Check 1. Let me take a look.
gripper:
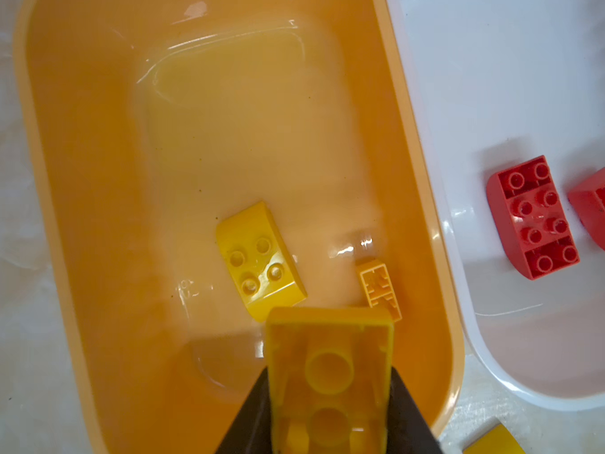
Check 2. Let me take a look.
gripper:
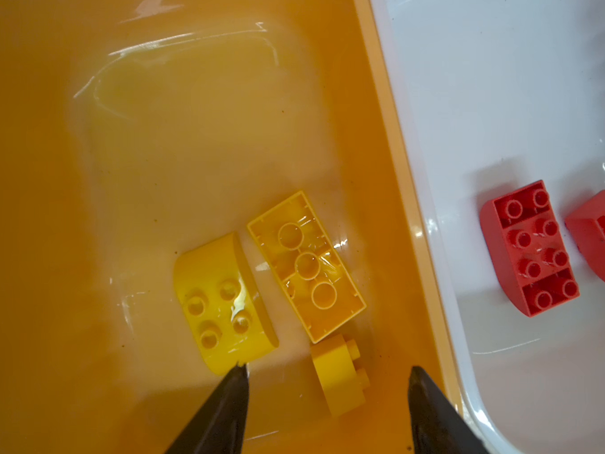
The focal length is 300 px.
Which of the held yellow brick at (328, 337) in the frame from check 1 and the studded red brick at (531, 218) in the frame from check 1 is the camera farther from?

That would be the studded red brick.

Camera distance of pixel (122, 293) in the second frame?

About 174 mm from the camera.

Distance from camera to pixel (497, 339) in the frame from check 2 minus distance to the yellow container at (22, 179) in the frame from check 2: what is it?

34 mm more distance.

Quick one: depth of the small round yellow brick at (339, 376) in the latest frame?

About 160 mm from the camera.

